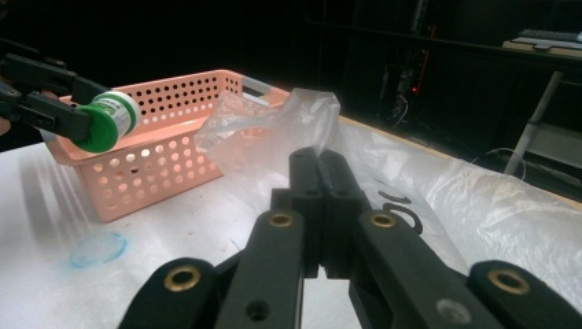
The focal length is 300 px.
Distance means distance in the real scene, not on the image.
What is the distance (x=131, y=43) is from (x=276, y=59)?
2.175ft

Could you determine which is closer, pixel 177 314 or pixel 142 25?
pixel 177 314

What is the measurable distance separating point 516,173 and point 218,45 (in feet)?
5.03

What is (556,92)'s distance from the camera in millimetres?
1256

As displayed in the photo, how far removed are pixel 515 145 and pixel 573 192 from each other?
348 millimetres

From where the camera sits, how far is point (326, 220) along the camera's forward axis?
83 millimetres

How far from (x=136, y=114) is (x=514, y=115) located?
1.69 metres

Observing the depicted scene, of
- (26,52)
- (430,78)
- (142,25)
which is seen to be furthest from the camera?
(430,78)

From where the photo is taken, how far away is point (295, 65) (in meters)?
1.44

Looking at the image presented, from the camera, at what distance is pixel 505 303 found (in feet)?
0.17

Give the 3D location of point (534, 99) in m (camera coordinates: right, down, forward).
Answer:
(1.105, -0.293, 1.342)

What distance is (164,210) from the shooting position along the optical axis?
0.34m

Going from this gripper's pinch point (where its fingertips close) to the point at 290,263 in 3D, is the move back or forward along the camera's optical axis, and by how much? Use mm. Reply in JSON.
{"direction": "back", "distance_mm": 54}

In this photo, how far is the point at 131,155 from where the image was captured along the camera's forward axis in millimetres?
303

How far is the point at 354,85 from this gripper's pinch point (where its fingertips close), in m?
1.60

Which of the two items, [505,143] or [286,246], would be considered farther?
[505,143]

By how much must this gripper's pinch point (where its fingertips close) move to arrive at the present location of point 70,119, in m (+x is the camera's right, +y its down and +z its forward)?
(-0.171, -0.039, 0.107)

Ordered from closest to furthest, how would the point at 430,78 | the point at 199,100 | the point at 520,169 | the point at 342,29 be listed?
the point at 199,100
the point at 342,29
the point at 520,169
the point at 430,78

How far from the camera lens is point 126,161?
0.30 m

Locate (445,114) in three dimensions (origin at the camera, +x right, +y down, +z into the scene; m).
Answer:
(0.924, -0.296, 1.776)

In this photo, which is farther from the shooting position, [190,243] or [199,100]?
[199,100]

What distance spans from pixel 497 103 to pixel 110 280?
1.77 meters

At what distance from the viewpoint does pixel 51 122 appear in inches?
8.51

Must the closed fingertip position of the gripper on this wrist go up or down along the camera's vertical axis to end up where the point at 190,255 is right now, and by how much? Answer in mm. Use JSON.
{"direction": "down", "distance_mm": 80}

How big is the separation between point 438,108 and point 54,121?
1945 millimetres

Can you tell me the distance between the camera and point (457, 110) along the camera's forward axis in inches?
66.90

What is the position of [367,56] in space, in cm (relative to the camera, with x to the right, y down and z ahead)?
(40.3, -56.4, 156.7)
